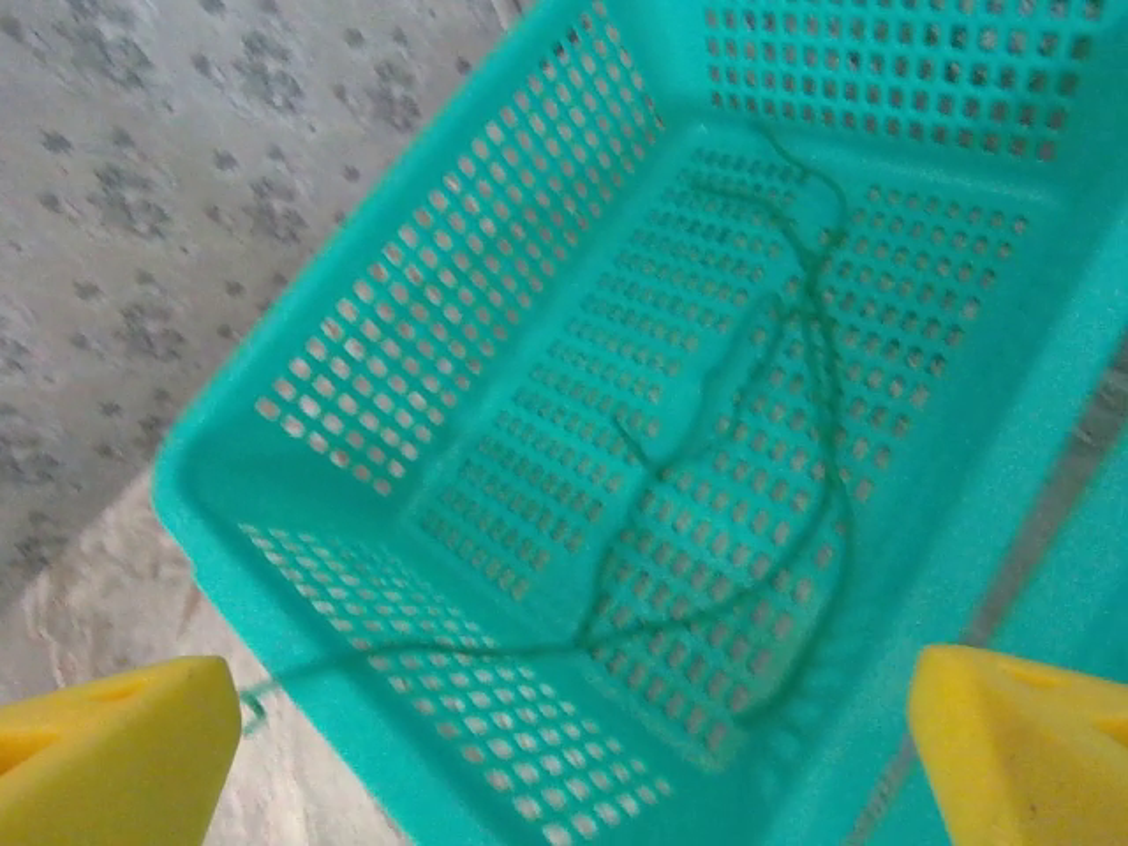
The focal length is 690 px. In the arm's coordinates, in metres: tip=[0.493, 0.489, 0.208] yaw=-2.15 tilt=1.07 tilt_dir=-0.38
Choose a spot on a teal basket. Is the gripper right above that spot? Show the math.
Teal basket: pixel (420, 457)
Going straight down, the gripper lands at: (756, 795)
Error right in the picture ≈ -0.136 m
Error up in the picture ≈ 0.153 m
Picture right, in the arm's axes = (cos(yaw), sin(yaw)) = (cos(-2.15), sin(-2.15)) = (-0.547, -0.837)
Picture up, in the arm's axes = (-sin(yaw), cos(yaw)) = (0.837, -0.547)
Move = error right * picture right + error up * picture up = -0.136 * (-0.547, -0.837) + 0.153 * (0.837, -0.547) = (0.202, 0.030) m
Target = tip + move = (0.493, 0.489) + (0.202, 0.030) = (0.695, 0.519) m
Distance to move = sqrt(0.202^2 + 0.030^2) = 0.204 m
Lined up (within 0.02 m)? 0.204 >= 0.02, so no
